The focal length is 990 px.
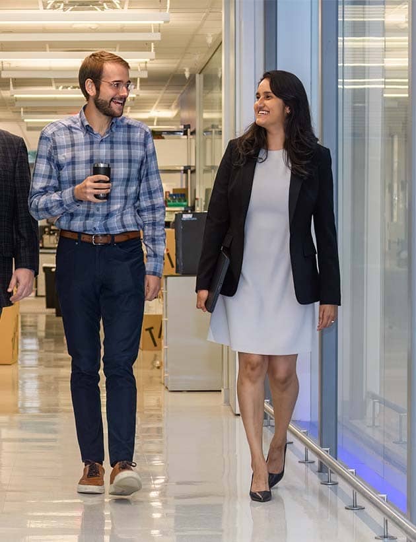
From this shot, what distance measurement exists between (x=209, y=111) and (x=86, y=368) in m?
9.13

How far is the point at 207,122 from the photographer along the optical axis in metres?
12.8

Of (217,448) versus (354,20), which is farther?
(217,448)

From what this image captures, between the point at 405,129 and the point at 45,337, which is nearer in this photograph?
the point at 405,129

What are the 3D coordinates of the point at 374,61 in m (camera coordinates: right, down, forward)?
(0.62, -0.79, 3.69)

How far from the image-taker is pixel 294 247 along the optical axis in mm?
3592

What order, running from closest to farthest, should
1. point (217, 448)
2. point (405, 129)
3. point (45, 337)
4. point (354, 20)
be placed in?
point (405, 129) → point (354, 20) → point (217, 448) → point (45, 337)

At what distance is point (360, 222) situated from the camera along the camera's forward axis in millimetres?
3934

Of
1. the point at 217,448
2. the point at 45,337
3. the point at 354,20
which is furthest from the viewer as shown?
the point at 45,337

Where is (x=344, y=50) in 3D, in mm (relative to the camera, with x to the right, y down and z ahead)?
(559, -904, 4039)

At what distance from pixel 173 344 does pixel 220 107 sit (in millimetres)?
4878

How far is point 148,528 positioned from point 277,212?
122 cm

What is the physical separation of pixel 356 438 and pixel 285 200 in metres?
1.08

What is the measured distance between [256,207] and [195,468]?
4.39 ft

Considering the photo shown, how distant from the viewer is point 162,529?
3371mm

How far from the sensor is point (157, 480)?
412 cm

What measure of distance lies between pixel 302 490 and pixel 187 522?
0.65 m

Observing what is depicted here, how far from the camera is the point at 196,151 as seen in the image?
542 inches

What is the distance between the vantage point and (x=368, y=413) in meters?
3.86

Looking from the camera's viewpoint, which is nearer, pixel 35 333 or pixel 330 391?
pixel 330 391

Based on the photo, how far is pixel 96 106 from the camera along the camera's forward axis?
3678 millimetres

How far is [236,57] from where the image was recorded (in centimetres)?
582

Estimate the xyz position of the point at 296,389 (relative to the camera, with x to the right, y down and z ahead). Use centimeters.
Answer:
(35, 46, 386)
